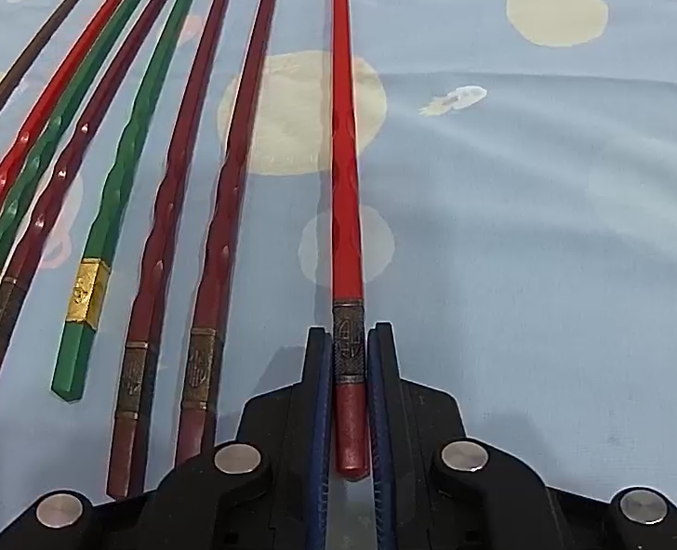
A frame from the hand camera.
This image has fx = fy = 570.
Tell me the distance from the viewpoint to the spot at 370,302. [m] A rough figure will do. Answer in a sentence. The distance from the camera to the spot at 370,302 is 0.14 metres.
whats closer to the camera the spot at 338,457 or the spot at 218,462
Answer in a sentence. Measured from the camera, the closer of the spot at 338,457 and the spot at 218,462 is the spot at 218,462.
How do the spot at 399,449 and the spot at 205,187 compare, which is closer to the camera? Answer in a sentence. Of the two, the spot at 399,449 and the spot at 205,187, the one nearest the camera is the spot at 399,449.
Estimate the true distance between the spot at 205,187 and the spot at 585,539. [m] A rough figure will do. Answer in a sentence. The distance separating the spot at 205,187 and the spot at 585,539 is roughly 0.14 metres.
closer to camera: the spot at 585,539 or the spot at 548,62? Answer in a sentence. Depth-wise, of the spot at 585,539 and the spot at 548,62, the nearer is the spot at 585,539.
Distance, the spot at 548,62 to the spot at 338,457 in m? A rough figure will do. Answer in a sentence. The 3D distance between the spot at 548,62 and the spot at 338,457 comes to 0.13 metres.
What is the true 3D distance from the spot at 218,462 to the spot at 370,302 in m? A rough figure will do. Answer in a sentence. The 3D distance between the spot at 218,462 and the spot at 370,302 comes to 0.07 metres.
